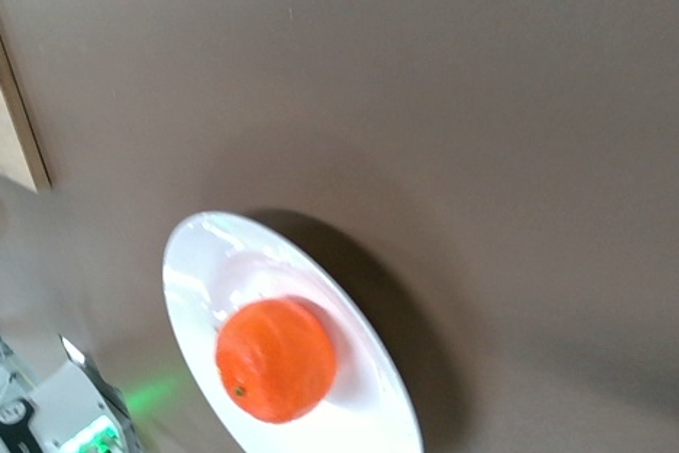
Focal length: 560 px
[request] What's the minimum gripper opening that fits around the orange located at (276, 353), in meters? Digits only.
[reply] 0.066
